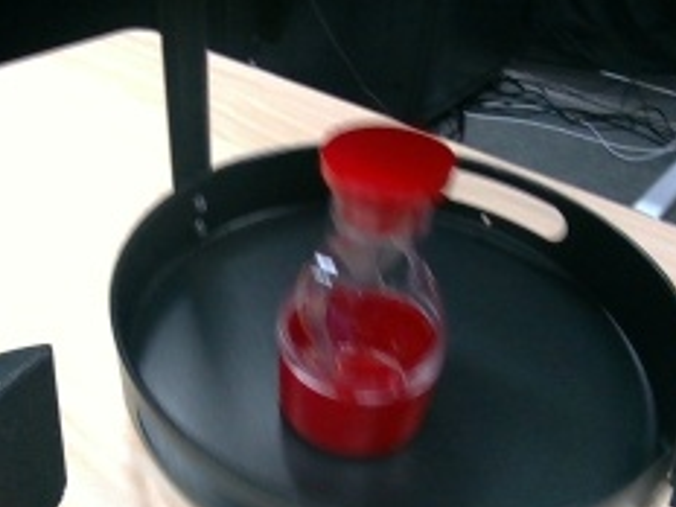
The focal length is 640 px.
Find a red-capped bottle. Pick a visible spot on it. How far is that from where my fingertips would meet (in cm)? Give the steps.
Where the fingertips would meet: at (357, 362), depth ≈ 11.2 cm
Red-capped bottle: at (362, 316), depth ≈ 22.2 cm
Forward = object depth - fingertip depth = 22.2 - 11.2 = 11.0 cm
Right of the fingertips ≈ 1.0 cm
Down from the fingertips ≈ -1.0 cm
Straight-line distance = √(forward² + right² + down²) = √(11.0² + 1.0² + (-1.0)²) = 11.1 cm
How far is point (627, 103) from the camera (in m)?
1.96
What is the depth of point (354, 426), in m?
0.24
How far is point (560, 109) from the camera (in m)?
2.00
